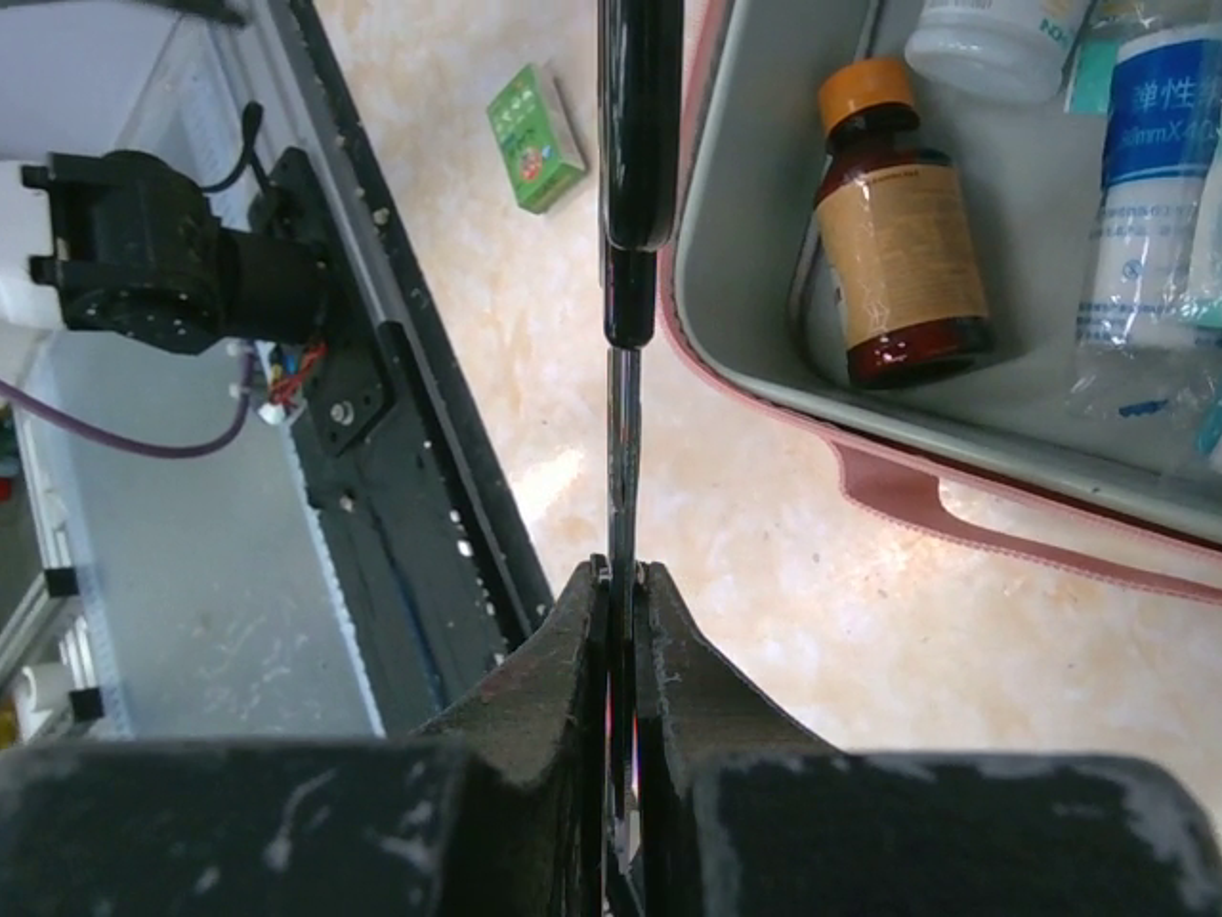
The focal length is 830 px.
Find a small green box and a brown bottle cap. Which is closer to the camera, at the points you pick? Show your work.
Small green box: at (533, 134), depth ≈ 37.9 cm
Brown bottle cap: at (865, 85), depth ≈ 25.5 cm
Depths: 25.5 < 37.9
Closer: brown bottle cap
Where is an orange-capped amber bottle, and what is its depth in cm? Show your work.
Pixel: (894, 228)
Edges: (821, 235), (963, 206)
Span in pixels = √((963 − 821)² + (235 − 206)²) = 145 px
Physical span ≈ 4.3 cm
Distance = focal length × physical span / span in pixels = 830 × 4.3 / 145 = 24.6 cm
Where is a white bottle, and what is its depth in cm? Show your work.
Pixel: (990, 46)
Edges: (905, 52), (1070, 52)
Span in pixels = 1070 − 905 = 165 px
Physical span ≈ 4.6 cm
Distance = focal length × physical span / span in pixels = 830 × 4.6 / 165 = 23.1 cm
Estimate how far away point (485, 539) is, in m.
0.44
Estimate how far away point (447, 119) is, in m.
0.45
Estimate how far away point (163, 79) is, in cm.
65.0
